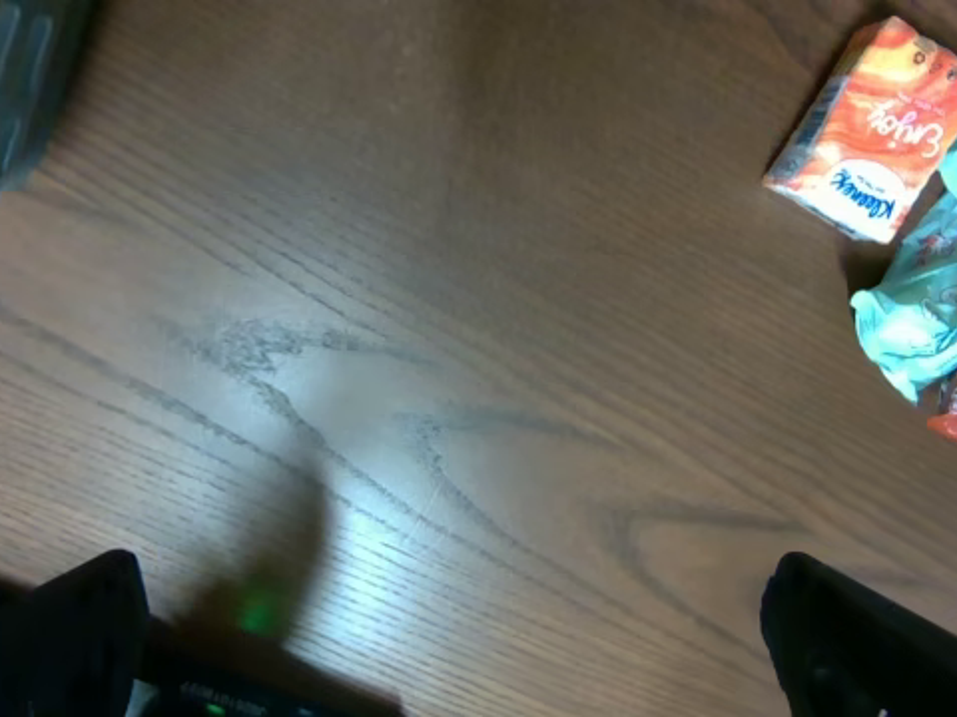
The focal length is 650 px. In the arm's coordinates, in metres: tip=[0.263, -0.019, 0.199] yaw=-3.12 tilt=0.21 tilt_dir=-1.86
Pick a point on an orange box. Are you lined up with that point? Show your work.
Orange box: pixel (880, 122)
Going straight down, the gripper lands at: (422, 312)
Error right in the picture: about 0.182 m
Error up in the picture: about 0.083 m
Picture right, in the arm's axes = (cos(yaw), sin(yaw)) = (cos(-3.12), sin(-3.12)) = (-1.000, -0.022)
Picture up, in the arm's axes = (-sin(yaw), cos(yaw)) = (0.022, -1.000)
Move = error right * picture right + error up * picture up = 0.182 * (-1.000, -0.022) + 0.083 * (0.022, -1.000) = (-0.180, -0.087) m
New position = tip + move = (0.263, -0.019) + (-0.180, -0.087) = (0.083, -0.106) m
Length of the move = sqrt((-0.180)^2 + (-0.087)^2) = 0.200 m
Lined up (within 0.02 m)? 0.200 >= 0.02, so no
